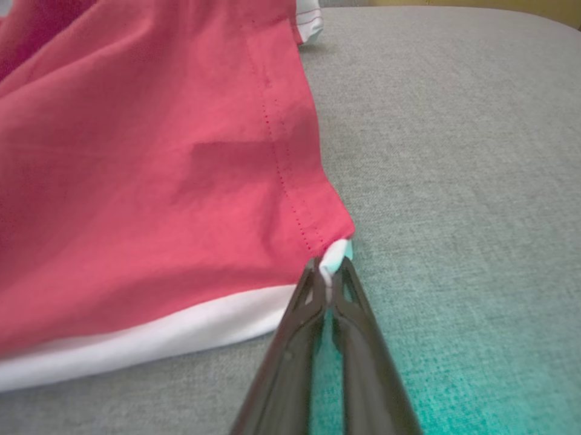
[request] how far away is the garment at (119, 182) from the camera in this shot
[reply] 11.1 centimetres
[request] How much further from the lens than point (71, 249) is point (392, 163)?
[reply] 2.5 centimetres
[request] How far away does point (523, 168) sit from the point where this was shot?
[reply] 12.4 centimetres
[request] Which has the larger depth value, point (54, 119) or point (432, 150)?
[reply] point (432, 150)
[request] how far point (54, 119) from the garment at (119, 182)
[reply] 2.7 centimetres
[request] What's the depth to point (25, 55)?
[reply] 12.2 centimetres
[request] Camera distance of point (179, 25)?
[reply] 12.2 centimetres
